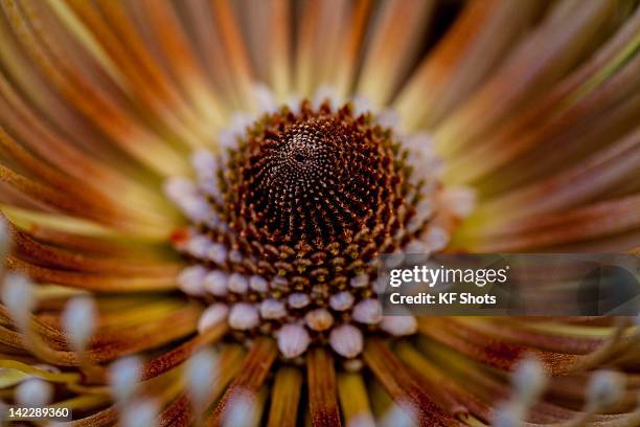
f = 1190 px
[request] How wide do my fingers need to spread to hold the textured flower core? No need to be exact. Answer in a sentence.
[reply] I'd say 22 millimetres.
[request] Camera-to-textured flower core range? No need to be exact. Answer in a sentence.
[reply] It's about 95 millimetres away.
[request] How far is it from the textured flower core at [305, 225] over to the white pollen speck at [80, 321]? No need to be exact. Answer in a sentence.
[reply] The distance is about 22 millimetres.
